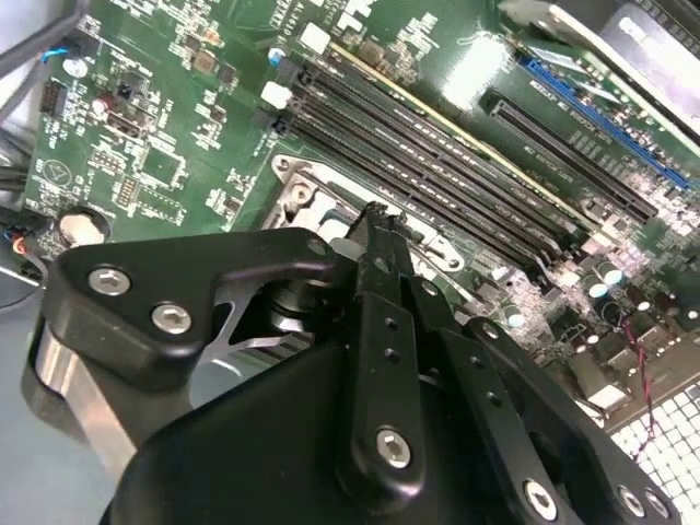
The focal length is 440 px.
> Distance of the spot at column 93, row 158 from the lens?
It's 18.9 cm away.
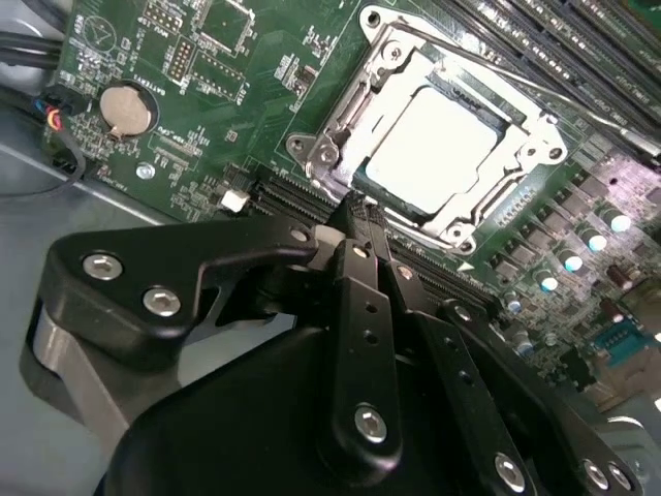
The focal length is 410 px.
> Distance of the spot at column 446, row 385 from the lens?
It's 7.8 cm away.
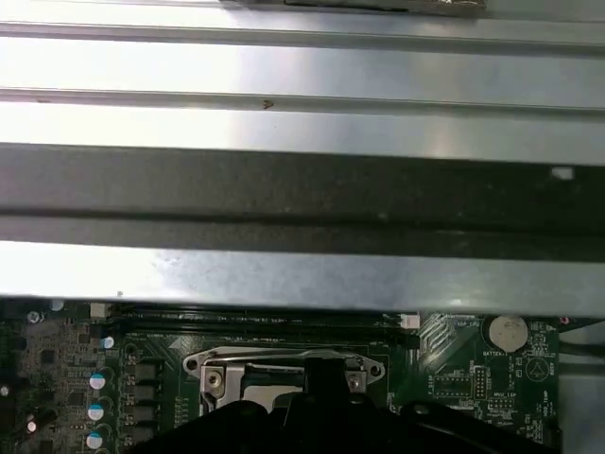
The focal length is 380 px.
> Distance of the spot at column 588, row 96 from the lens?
It's 22.2 cm away.
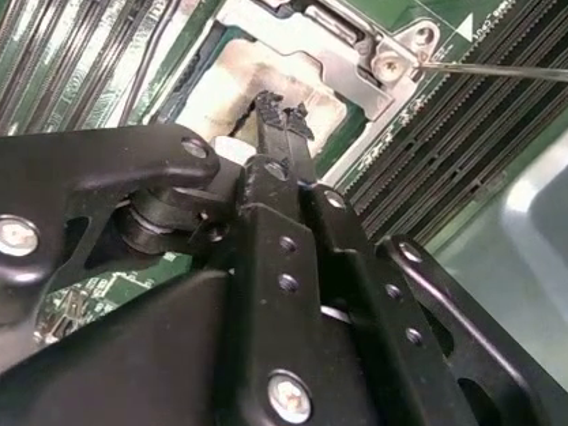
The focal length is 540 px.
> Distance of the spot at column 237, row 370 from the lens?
It's 6.5 cm away.
